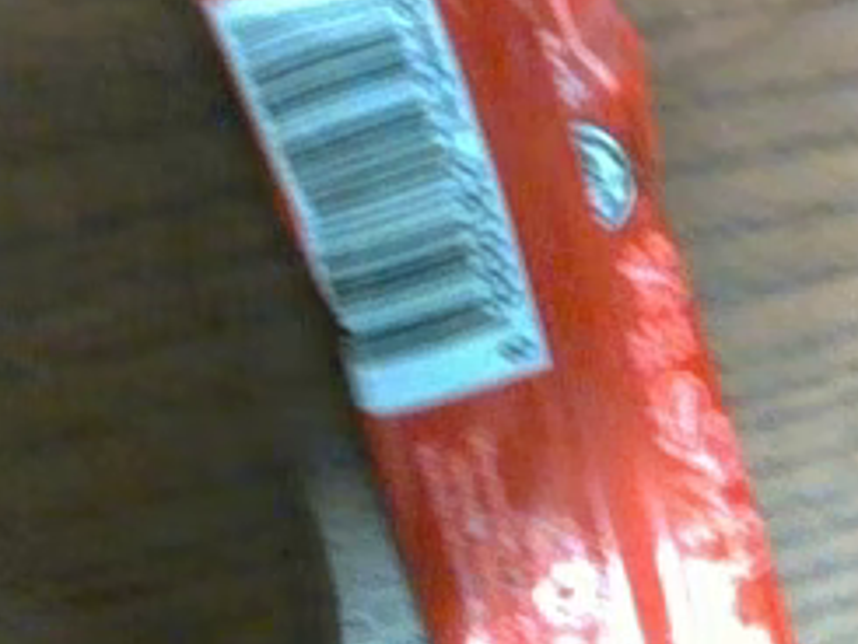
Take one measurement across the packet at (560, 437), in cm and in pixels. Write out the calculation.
Real size ≈ 2.7 cm
Edge pixels: (386, 495), (715, 387)
Size in pixels = √((715 − 386)² + (495 − 387)²) = 346 px
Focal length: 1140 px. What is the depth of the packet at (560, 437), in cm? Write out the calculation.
Depth = focal length × real size ÷ size in pixels = 1140 × 2.7 ÷ 346 = 8.9 cm
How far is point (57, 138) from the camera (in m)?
0.088
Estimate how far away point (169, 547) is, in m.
0.096
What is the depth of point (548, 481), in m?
0.086
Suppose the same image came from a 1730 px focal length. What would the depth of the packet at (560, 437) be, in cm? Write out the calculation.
Depth = focal length × real size ÷ size in pixels = 1730 × 2.7 ÷ 346 = 13.5 cm
